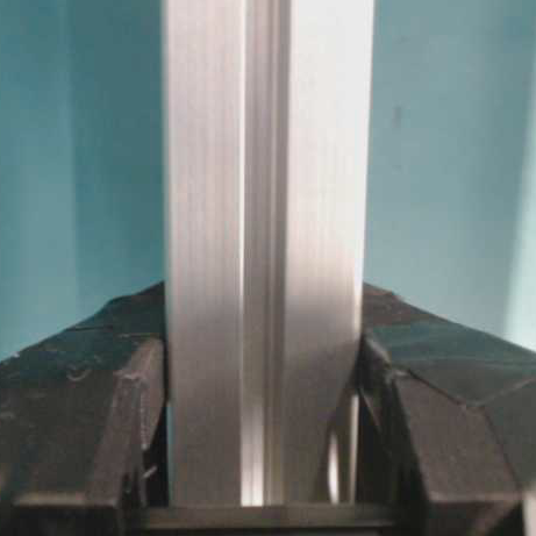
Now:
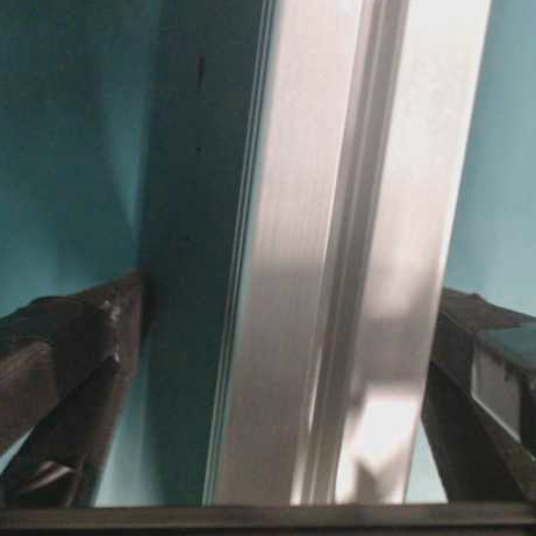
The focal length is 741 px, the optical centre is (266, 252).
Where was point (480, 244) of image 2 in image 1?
out of view
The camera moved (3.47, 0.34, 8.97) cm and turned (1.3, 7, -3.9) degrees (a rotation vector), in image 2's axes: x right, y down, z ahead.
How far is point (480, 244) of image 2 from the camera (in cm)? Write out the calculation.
Same point in image 1: out of view, so can't triangulate
Depth by eye ≈ 16.3 cm
